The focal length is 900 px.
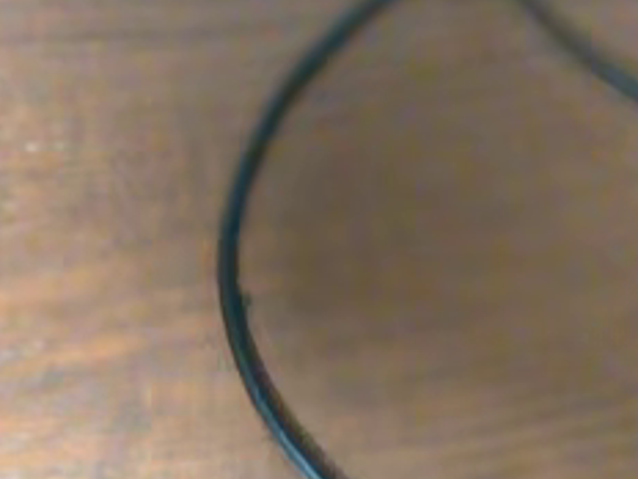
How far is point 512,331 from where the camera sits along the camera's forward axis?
0.684 ft

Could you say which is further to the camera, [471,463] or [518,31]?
[518,31]

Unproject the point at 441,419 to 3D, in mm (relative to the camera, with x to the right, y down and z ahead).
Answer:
(27, 41, 202)

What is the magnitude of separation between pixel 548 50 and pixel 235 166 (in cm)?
8.1

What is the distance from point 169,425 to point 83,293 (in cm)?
3.6

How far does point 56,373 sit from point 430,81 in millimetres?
111

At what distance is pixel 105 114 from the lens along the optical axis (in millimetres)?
207

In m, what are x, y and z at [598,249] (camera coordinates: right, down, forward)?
(0.064, 0.003, 0.215)

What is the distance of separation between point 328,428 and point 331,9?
9.9 cm

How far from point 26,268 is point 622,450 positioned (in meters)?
0.141

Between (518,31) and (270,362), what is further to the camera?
(518,31)

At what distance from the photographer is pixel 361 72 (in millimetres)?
216

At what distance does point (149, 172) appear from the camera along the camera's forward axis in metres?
0.205

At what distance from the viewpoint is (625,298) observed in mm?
213

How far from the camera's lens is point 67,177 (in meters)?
0.203

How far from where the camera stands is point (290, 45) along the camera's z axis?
21.5cm

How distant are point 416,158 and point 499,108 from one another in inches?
0.93

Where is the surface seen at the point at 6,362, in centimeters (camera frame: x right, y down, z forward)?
(-7.0, 2.7, 19.3)

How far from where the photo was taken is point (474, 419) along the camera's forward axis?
0.203 m

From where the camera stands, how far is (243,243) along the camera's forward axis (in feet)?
0.672
